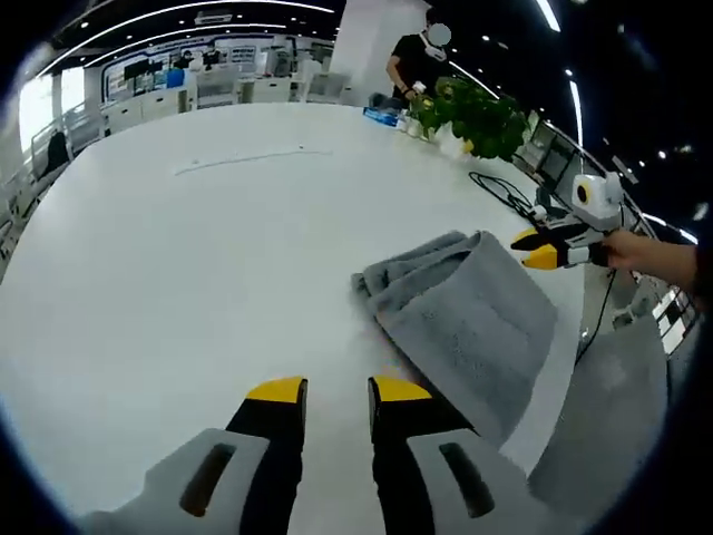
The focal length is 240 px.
Q: Distance from camera: which is greater, the grey towel at (468, 318) or the point at (408, 84)? Reply in plain English.
A: The point at (408, 84), I'd say.
Q: Depth of the point at (201, 105) from the viewer? Answer in mm. Reply in plain English.
A: 1584 mm.
Q: Looking at this photo, what's the depth of the point at (394, 108)? Answer in mm. Reply in plain English.
A: 722 mm or so.
Q: Taking depth into account, what's the distance between the point at (199, 124) and the grey towel at (468, 318)? Answer in mm. Reply in plain English.
A: ~738 mm
Q: Work out how far the point at (199, 124) is from the camera's viewpoint. Answer in mm. Reply in plain English.
A: It's 467 mm away.
